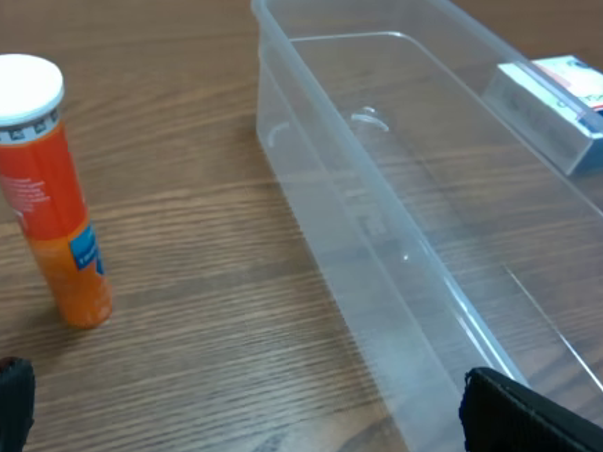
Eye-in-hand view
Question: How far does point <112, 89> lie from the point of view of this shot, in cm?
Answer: The depth is 35.5 centimetres.

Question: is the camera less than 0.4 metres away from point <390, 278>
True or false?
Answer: true

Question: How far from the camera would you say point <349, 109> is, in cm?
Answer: Approximately 37.2 centimetres.

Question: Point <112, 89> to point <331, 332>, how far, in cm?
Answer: Roughly 26.6 centimetres.

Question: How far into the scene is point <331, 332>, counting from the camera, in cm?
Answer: Roughly 24.4 centimetres.

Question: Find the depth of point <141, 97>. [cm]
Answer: 35.3 centimetres, roughly.

